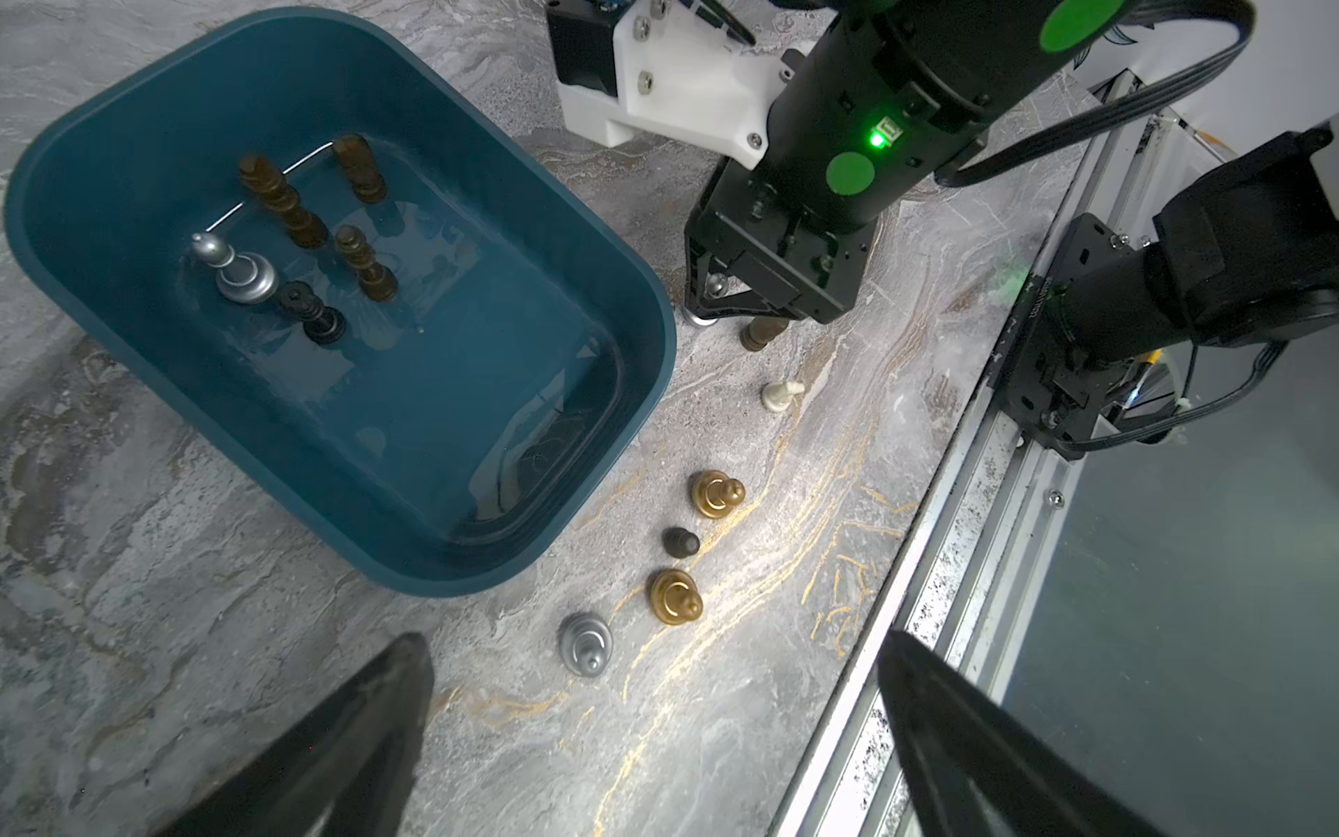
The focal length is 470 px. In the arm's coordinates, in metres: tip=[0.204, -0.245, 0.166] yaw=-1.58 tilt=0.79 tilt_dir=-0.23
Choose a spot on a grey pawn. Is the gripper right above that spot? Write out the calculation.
Grey pawn: at (583, 637)
Where the gripper would land: (594, 592)
Offset right in the image ≈ -0.006 m
Offset up in the image ≈ -0.017 m
Image right, in the arm's axes = (cos(yaw), sin(yaw)) = (cos(-1.58), sin(-1.58)) = (-0.009, -1.000)
Image up, in the arm's axes = (-sin(yaw), cos(yaw)) = (1.000, -0.009)
Move = offset right × image right + offset up × image up = -0.006 × (-0.009, -1.000) + (-0.017) × (1.000, -0.009) = (-0.017, 0.006) m
Target = tip + move = (0.204, -0.245) + (-0.017, 0.006) = (0.187, -0.239) m
Distance to move = √((-0.017)² + 0.006²) = 0.018 m
Lined up (within 0.02 m)? 0.018 < 0.02, so yes
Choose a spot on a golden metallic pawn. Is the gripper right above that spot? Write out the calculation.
Golden metallic pawn: at (718, 492)
Where the gripper would land: (594, 592)
Offset right in the image ≈ 0.058 m
Offset up in the image ≈ 0.047 m
Image right, in the arm's axes = (cos(yaw), sin(yaw)) = (cos(-1.58), sin(-1.58)) = (-0.009, -1.000)
Image up, in the arm's axes = (-sin(yaw), cos(yaw)) = (1.000, -0.009)
Move = offset right × image right + offset up × image up = 0.058 × (-0.009, -1.000) + 0.047 × (1.000, -0.009) = (0.046, -0.058) m
Target = tip + move = (0.204, -0.245) + (0.046, -0.058) = (0.250, -0.303) m
Distance to move = √(0.046² + (-0.058)²) = 0.074 m
Lined up (within 0.02 m)? 0.074 ≥ 0.02, so no
